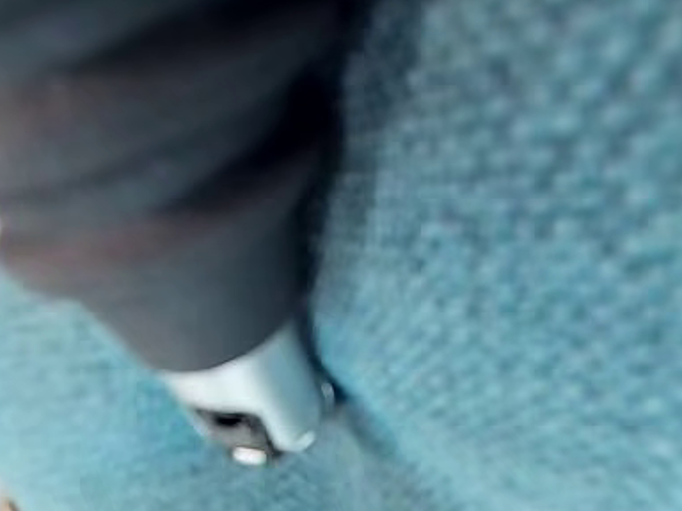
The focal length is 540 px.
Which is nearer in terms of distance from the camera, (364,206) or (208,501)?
(364,206)

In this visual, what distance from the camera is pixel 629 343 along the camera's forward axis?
0.062 meters

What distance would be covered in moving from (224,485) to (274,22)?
89 millimetres

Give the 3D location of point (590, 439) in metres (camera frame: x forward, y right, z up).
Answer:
(0.067, 0.030, -0.023)

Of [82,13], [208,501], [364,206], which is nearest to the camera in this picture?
[82,13]

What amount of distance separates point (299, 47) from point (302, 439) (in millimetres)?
66

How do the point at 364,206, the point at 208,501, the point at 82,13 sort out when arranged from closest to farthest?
the point at 82,13 → the point at 364,206 → the point at 208,501

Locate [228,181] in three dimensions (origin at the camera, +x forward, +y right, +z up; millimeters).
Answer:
(60, -13, 8)

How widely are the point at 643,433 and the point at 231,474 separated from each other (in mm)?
75

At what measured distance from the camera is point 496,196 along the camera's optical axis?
6.4cm

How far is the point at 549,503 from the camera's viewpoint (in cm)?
7.4

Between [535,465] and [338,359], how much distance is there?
32 mm

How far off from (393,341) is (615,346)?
0.091ft

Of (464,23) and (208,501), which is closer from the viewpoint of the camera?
(464,23)

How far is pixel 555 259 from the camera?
64 millimetres

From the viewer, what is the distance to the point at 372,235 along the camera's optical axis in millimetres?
71

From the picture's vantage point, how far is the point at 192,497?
108mm

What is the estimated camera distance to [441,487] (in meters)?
0.087

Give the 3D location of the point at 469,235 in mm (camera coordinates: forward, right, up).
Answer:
(66, 15, 2)

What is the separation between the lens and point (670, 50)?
5.7 cm

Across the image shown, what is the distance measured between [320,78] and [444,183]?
0.064 ft

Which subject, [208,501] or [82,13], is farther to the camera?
[208,501]

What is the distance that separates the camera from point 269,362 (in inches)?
3.23
